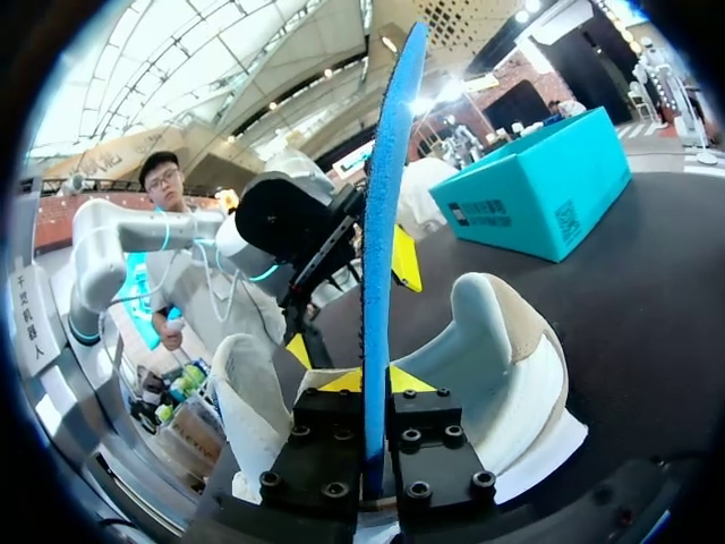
(1) How do the spot at pixel (x=357, y=145) and the spot at pixel (x=470, y=300) compare, which is closer to the camera?
Solution: the spot at pixel (x=470, y=300)
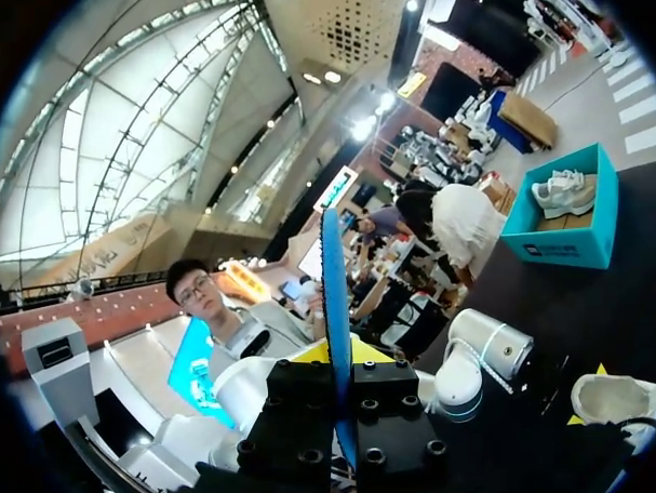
(2) How do the spot at pixel (x=519, y=128) and the spot at pixel (x=504, y=307) compare, which is closer to the camera?
Solution: the spot at pixel (x=504, y=307)
